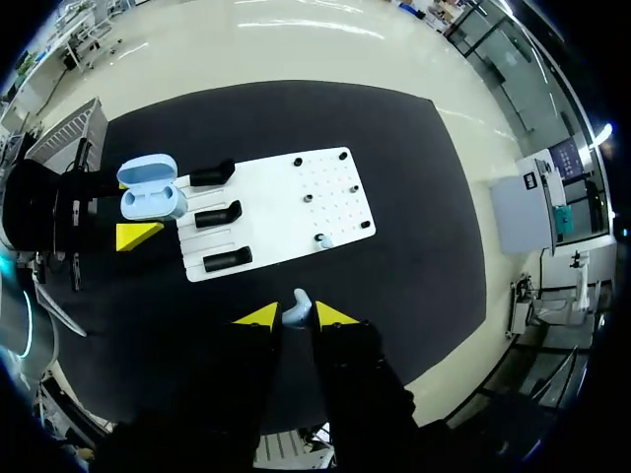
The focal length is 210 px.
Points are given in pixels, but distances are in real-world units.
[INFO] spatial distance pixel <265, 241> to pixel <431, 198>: 350 mm
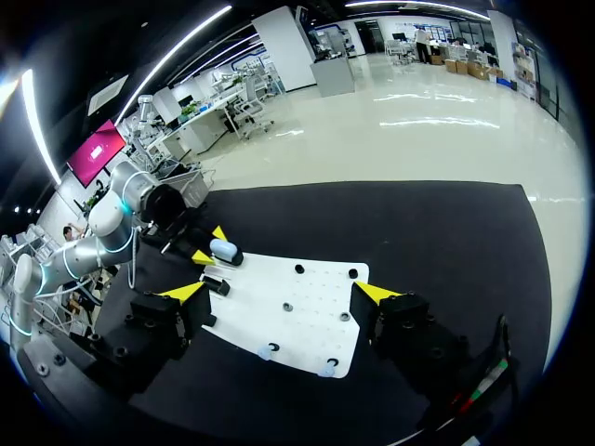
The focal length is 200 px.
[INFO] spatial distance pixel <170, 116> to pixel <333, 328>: 6919 mm
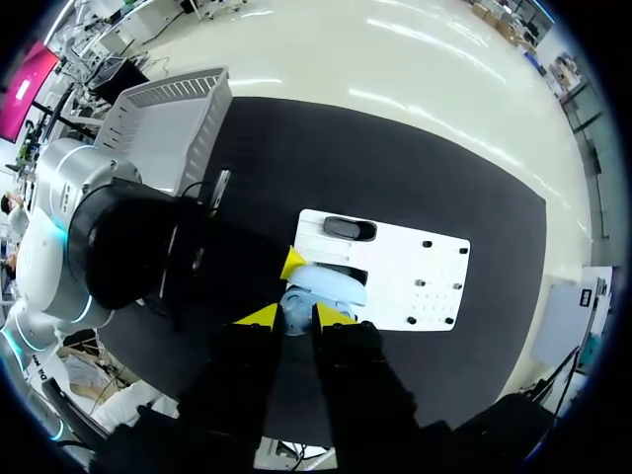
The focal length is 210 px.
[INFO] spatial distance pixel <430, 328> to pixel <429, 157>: 290 mm
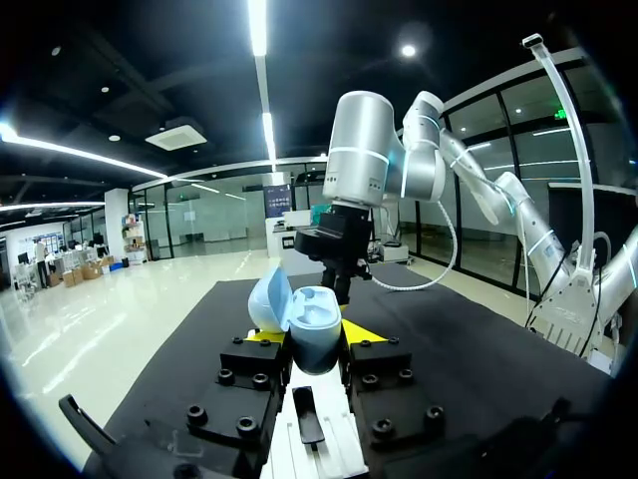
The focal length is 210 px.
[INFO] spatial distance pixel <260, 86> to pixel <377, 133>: 2419 mm
